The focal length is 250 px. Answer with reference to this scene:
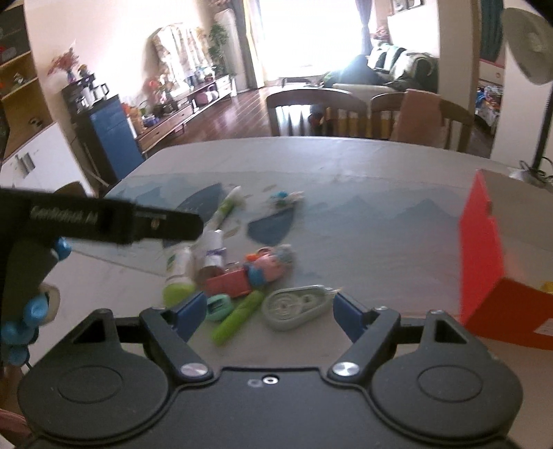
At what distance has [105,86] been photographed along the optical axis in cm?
175.5

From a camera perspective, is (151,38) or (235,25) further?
(235,25)

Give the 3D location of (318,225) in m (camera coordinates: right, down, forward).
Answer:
(0.070, -0.018, 0.383)

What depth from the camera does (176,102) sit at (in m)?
2.705

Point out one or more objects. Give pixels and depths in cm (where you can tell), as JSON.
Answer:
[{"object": "lamp", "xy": [527, 49]}, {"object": "tape dispenser", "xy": [297, 305], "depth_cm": 29.1}, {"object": "table", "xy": [363, 165], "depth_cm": 48.4}, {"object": "box", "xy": [484, 255], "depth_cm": 20.2}]

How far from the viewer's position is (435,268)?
289 millimetres

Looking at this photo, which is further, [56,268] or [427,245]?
[56,268]

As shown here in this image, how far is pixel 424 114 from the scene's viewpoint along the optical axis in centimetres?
78.2

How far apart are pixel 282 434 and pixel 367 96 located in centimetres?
187.4

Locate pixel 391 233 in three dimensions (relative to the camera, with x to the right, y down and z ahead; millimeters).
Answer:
(174, -5, 348)

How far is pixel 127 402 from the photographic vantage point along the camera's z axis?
4.1 cm

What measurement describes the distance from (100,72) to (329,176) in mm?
2787

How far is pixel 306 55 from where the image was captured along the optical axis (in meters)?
3.561

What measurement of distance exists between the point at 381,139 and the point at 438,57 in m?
1.191

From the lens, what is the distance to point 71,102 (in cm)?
155.8

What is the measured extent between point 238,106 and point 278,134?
9.812 ft

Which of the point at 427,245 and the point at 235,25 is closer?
the point at 427,245

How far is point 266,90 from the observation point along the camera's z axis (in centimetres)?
398.3
